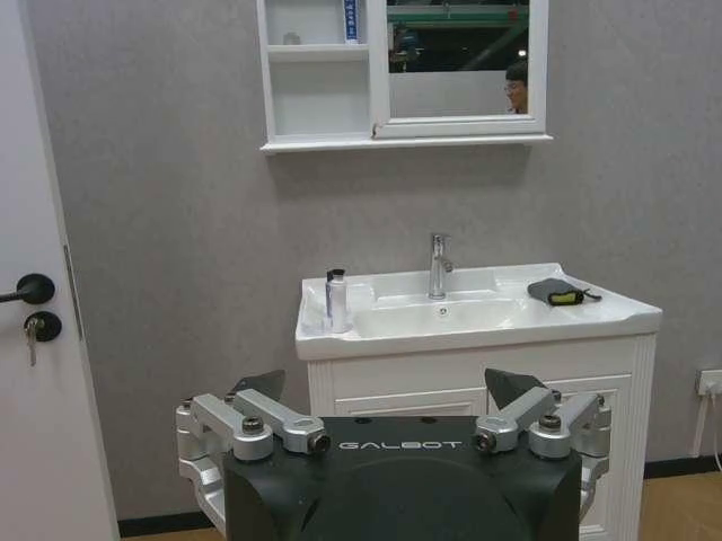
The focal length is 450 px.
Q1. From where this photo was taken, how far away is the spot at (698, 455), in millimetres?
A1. 1571 millimetres

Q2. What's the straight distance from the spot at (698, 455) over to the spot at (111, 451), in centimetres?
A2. 199.5 centimetres

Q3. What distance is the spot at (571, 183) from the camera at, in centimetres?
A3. 134.7 centimetres

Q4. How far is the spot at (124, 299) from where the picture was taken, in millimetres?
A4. 1269 millimetres

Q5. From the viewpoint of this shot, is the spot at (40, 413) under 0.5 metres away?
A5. No

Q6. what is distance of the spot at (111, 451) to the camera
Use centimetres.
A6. 133.0 centimetres

